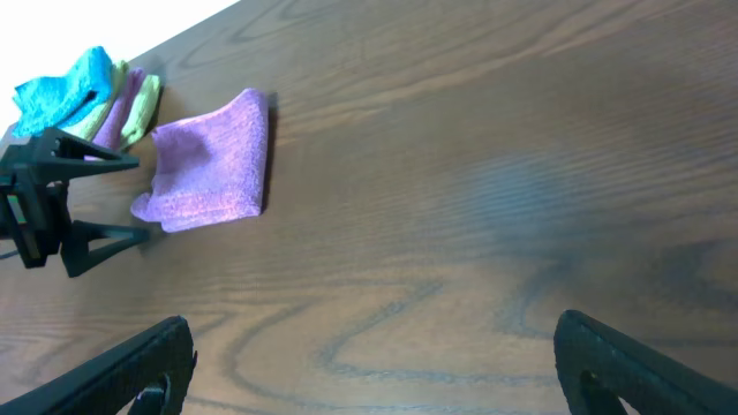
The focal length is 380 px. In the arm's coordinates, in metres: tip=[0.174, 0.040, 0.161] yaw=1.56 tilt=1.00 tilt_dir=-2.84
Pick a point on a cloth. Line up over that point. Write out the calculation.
Cloth: at (211, 144)
Spot straight below the gripper: (485, 383)
Gap right in the image ≈ -0.270 m
Gap up in the image ≈ 0.256 m
Image right, in the arm's axes = (cos(yaw), sin(yaw)) = (cos(1.56), sin(1.56)) = (0.011, 1.000)
Image up, in the arm's axes = (-sin(yaw), cos(yaw)) = (-1.000, 0.011)
Move = gap right · image right + gap up · image up = -0.270 · (0.011, 1.000) + 0.256 · (-1.000, 0.011) = (-0.259, -0.267) m
New position = tip + move = (0.174, 0.040) + (-0.259, -0.267) = (-0.085, -0.227) m
Distance to move = √((-0.259)² + (-0.267)²) = 0.372 m
Lined up before moving (within 0.02 m)? 0.372 ≥ 0.02, so no
